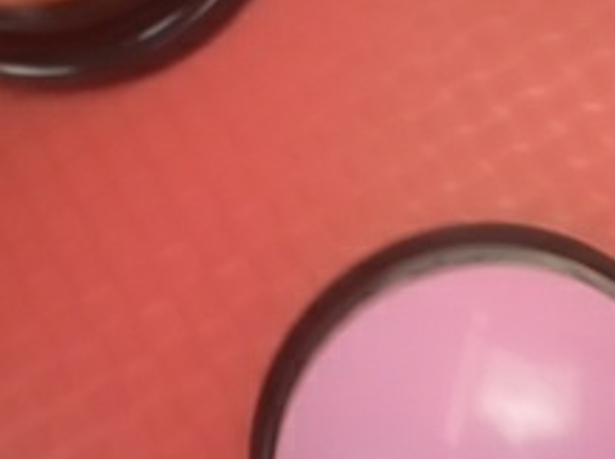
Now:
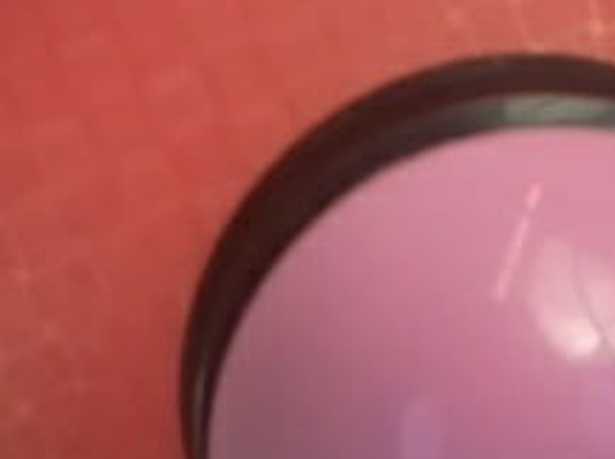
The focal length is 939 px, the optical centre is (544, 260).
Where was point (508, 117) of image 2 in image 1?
[442, 263]
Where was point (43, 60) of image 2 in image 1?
[146, 265]
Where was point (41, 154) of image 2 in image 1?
[146, 326]
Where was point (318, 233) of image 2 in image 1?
[331, 345]
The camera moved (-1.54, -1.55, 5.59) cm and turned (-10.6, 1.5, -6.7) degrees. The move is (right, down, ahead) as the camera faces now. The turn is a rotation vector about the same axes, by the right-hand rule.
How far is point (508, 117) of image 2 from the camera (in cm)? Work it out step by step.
Match in image 1: (442, 263)
Lens distortion: small
Without the rotation = (442, 263) rotated by (10.6, -1.5, 6.7) degrees = (426, 74)
Disparity in x = 426 - 508 = -82 px
Pixels from centre = 426 - 544 = -118 px
Depth = (focal length × move right - pixels from centre × move ahead) / disparity = (939 × (-1.54) - (-118) × 5.59) / (-82) = (-1446.06 - (-659.62)) / (-82) = -786.44 / (-82) = 9.6 cm
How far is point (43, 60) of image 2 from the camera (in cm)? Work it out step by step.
Match in image 1: (146, 265)
Lens distortion: too large to triangulate
Depth ≈ 11.5 cm
